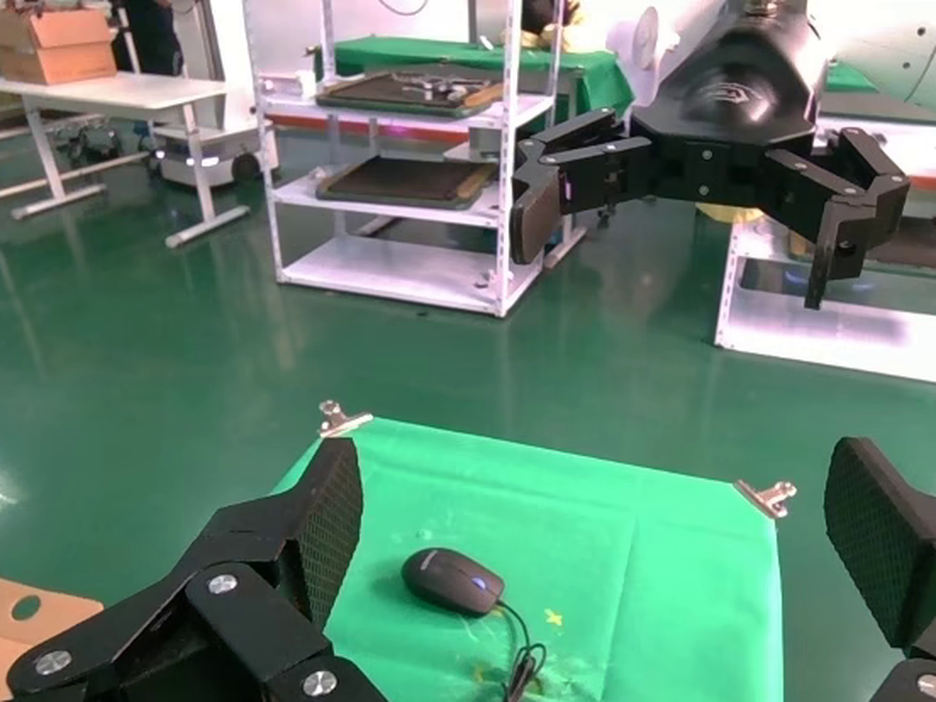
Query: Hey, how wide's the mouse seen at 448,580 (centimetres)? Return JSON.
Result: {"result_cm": 4.9}
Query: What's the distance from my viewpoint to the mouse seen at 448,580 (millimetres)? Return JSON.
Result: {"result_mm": 681}
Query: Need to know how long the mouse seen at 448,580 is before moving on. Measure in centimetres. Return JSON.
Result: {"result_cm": 9.5}
